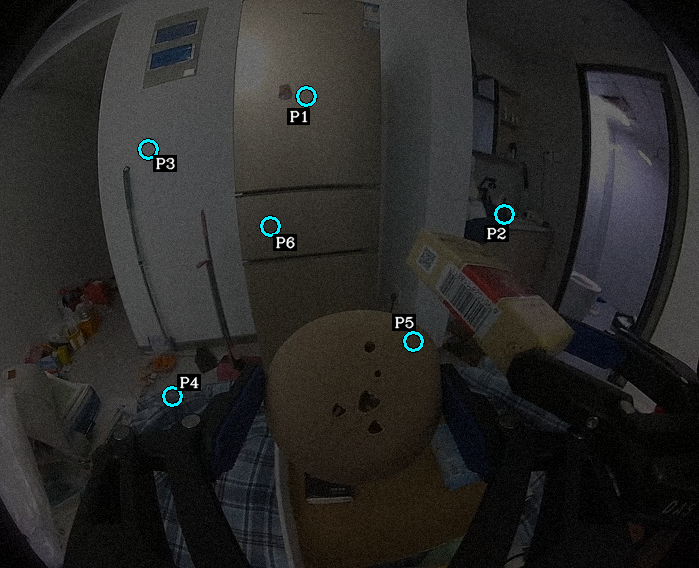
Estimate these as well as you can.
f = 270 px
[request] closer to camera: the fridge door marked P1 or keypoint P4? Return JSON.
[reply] {"estimate": "keypoint P4"}
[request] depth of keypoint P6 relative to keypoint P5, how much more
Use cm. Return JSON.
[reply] {"estimate_cm": 78.8}
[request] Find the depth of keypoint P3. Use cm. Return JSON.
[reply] {"estimate_cm": 98.4}
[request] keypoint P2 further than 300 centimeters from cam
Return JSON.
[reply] {"estimate": false}
